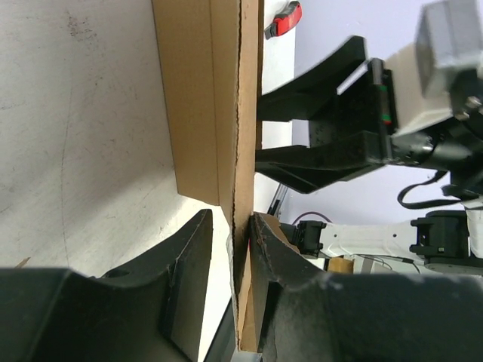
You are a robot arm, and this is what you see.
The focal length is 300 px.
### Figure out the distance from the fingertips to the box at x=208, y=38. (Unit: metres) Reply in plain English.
The box at x=208, y=38 is located 0.128 metres from the end effector's fingertips.

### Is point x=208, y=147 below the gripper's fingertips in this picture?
No.

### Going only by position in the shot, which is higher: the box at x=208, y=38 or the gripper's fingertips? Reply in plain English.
In the shot, the box at x=208, y=38 appears higher than the gripper's fingertips.

